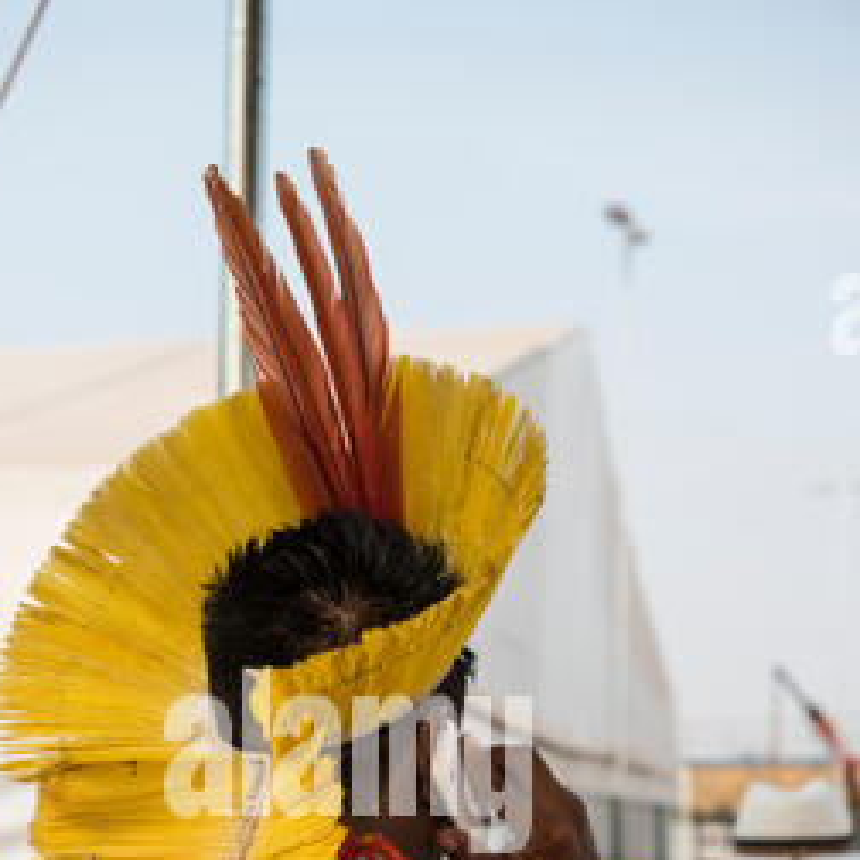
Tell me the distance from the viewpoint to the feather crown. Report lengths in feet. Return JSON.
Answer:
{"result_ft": 6.3}
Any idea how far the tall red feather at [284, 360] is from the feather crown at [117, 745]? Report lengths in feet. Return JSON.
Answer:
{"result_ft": 1.0}
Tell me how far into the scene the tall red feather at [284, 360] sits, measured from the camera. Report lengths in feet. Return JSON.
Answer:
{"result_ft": 6.4}
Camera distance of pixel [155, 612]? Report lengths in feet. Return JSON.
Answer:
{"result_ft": 6.4}
